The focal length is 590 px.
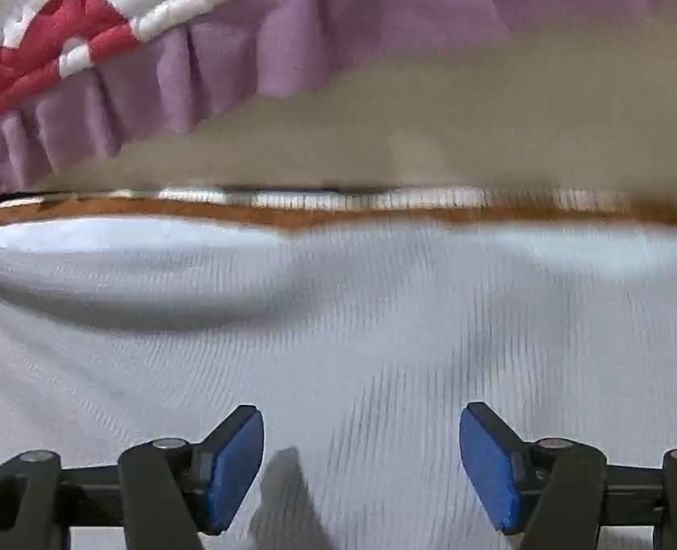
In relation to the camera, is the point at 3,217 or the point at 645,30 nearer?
the point at 645,30

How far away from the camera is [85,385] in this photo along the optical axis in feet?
0.743

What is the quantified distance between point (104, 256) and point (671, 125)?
0.839ft

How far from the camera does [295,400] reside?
205mm

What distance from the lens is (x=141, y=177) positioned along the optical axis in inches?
11.49

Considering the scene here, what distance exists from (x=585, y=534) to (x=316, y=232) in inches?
8.15

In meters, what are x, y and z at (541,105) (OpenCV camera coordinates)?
(0.075, -0.064, 0.211)

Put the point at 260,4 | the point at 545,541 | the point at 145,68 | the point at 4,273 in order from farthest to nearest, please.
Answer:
the point at 4,273, the point at 145,68, the point at 260,4, the point at 545,541

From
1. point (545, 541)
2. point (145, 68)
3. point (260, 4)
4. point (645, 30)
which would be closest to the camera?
point (545, 541)

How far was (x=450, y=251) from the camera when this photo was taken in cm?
24.3

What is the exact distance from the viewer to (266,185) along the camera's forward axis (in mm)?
279

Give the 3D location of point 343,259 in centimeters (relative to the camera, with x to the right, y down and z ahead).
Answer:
(0.2, -0.6, 24.9)

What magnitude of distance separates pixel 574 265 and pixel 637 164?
0.050 meters

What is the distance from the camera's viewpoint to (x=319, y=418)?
197 millimetres

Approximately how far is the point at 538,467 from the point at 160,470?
0.199 feet

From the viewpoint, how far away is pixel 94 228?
11.51 inches

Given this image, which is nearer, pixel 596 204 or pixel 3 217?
pixel 596 204

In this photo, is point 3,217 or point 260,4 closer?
point 260,4

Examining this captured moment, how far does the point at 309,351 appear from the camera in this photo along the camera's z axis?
220 mm

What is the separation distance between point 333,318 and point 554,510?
0.529 feet

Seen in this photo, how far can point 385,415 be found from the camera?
19.4 cm

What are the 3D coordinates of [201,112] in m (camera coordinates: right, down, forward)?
(-0.059, -0.070, 0.248)

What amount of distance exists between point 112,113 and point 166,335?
4.35 inches
